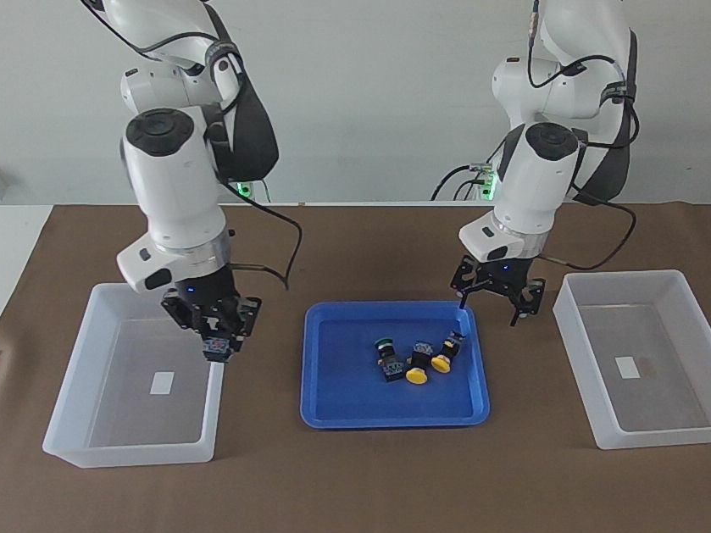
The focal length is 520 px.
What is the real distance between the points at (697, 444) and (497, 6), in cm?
126.3
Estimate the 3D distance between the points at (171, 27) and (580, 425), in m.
0.89
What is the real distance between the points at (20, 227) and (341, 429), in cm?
87.9
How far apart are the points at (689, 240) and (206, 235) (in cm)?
110.7
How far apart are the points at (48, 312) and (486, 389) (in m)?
0.87
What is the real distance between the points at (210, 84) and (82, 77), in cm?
80.2
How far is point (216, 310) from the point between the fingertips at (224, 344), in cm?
10.2
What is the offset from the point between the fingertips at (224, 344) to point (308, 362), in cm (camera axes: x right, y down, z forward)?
10.7, 4.6, 17.6
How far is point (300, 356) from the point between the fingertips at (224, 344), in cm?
21.7
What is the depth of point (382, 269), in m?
1.14
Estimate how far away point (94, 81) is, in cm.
161.9
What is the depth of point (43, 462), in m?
0.86
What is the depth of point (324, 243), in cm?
117.5
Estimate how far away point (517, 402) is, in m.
0.95
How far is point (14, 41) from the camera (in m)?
1.52
